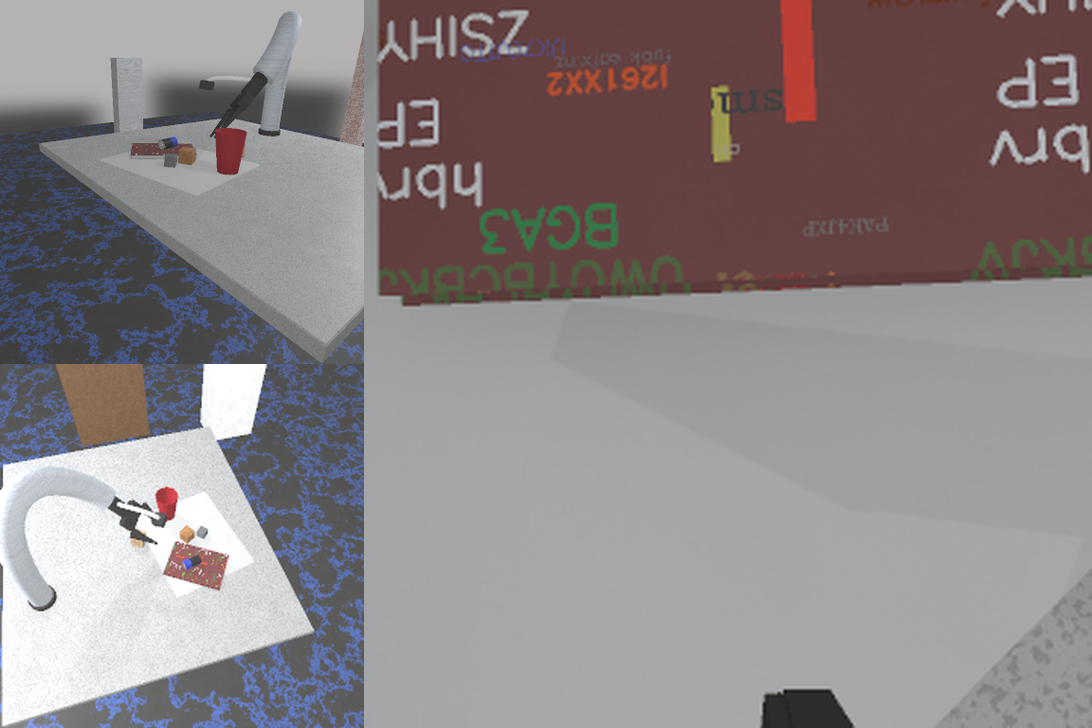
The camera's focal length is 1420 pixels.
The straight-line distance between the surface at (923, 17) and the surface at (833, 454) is 6 centimetres.
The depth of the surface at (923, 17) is 19 centimetres.
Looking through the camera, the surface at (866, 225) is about 19 centimetres away.
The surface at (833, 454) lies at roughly 20 centimetres from the camera.
